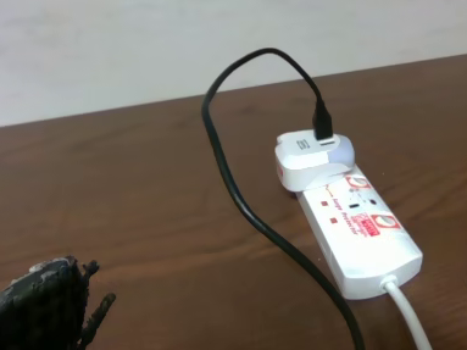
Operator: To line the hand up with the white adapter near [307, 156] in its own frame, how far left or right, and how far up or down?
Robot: Right 0.027 m, down 0.077 m.
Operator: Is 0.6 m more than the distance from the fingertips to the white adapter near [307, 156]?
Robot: Yes.
